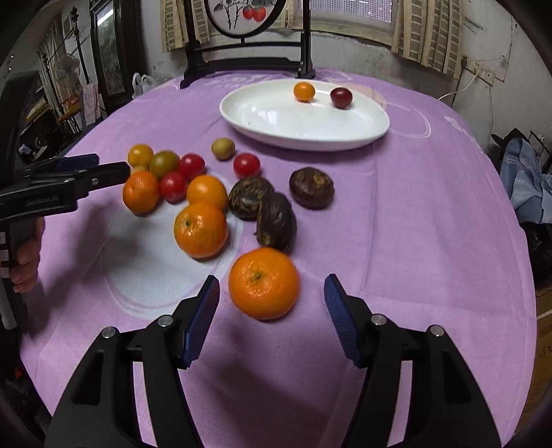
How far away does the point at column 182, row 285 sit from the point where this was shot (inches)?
Its depth is about 5.9 in.
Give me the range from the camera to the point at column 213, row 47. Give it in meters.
Roughly 0.422 m.
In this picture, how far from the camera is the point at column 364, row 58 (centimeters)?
It's about 73.1 cm away.
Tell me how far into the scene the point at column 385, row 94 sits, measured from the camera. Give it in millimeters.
363 mm, roughly.
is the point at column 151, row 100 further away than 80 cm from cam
No.
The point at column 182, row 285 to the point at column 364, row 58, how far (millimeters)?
roughly 1167 mm
